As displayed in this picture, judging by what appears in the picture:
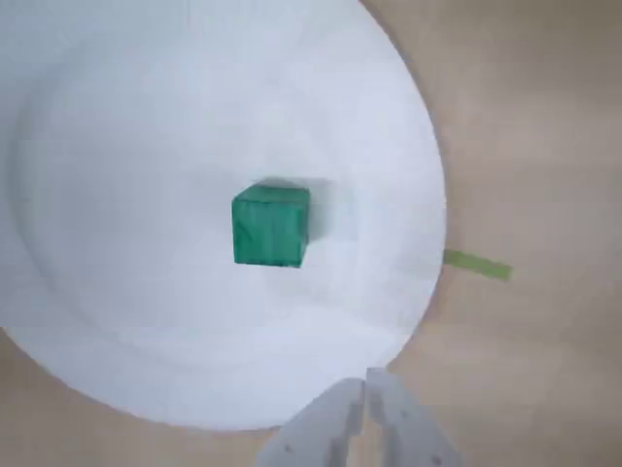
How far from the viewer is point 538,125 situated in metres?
0.102

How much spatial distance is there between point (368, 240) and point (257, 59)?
0.213ft

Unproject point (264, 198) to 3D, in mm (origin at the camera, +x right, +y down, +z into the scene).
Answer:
(-5, -16, 95)

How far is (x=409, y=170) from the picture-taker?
0.103 metres

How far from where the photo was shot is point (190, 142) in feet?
0.361

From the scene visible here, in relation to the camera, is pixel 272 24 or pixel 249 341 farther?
pixel 249 341

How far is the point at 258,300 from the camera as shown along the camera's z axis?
130mm

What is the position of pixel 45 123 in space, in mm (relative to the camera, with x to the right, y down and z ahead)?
(-79, -44, 111)

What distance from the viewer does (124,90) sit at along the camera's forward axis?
0.106 m

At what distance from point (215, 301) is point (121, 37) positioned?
9.0 cm

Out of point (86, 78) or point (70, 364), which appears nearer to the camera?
point (86, 78)

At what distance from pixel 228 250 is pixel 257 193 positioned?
3.1 cm

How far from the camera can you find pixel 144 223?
122 mm

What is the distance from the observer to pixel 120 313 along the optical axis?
13.8 cm

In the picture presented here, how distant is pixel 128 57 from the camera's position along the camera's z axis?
0.332 ft

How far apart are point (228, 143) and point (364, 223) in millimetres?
51

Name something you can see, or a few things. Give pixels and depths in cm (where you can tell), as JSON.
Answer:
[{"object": "thin green tape strip", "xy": [475, 265]}, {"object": "cube", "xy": [270, 226], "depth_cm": 9.3}]
